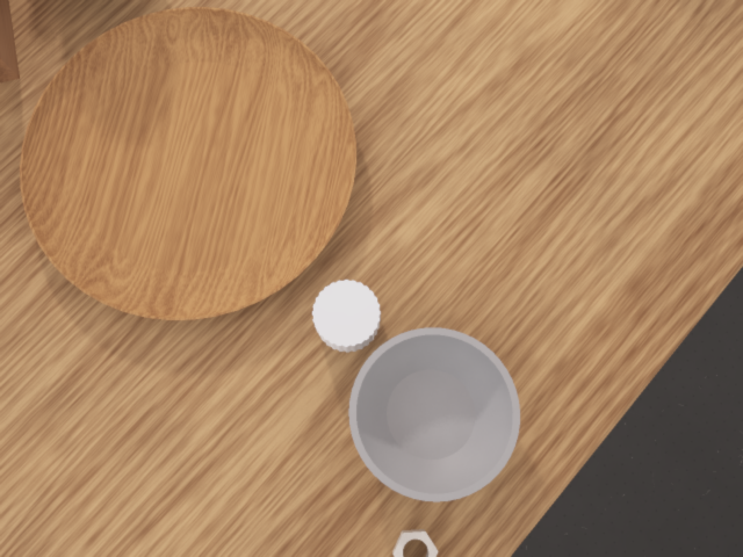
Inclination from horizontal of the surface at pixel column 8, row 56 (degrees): 90°
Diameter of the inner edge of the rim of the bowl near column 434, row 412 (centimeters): 7.7 centimetres
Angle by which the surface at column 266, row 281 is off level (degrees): 22°
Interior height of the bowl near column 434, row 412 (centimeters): 2.1 centimetres
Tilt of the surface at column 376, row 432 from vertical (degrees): 42°
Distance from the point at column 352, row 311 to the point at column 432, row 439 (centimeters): 7.8 centimetres
